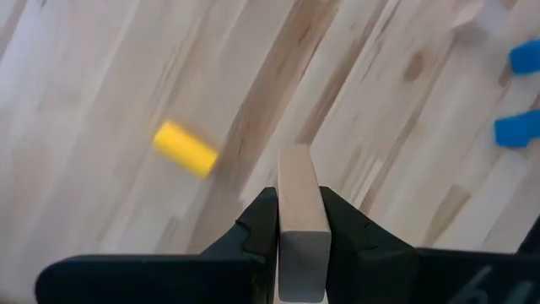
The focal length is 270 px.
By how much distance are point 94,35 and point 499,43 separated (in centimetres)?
44.5

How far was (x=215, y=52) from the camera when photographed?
0.927ft

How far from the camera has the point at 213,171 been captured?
0.982ft

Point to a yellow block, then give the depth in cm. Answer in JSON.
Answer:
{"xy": [185, 148], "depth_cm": 26.7}

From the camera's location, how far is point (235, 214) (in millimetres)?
309

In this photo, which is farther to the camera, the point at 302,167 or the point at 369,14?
the point at 369,14

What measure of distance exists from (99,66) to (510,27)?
455mm

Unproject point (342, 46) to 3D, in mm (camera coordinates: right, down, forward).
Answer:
(77, -117, 296)

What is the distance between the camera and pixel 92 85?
0.896ft

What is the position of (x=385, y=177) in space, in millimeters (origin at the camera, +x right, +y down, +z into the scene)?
(135, 28, 323)

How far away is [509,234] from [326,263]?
0.410 metres

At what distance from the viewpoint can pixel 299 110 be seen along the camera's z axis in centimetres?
30.1

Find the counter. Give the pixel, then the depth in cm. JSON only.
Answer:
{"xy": [100, 76], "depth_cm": 27.3}

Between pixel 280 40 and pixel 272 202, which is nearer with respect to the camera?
pixel 272 202

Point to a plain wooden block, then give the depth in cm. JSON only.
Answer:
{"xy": [300, 214], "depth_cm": 8.3}

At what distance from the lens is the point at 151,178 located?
0.961 ft

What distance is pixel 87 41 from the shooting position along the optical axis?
0.267m

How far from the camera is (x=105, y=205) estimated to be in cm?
29.1

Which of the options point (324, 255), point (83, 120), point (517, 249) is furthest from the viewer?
point (517, 249)

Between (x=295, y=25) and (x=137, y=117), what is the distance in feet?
0.630
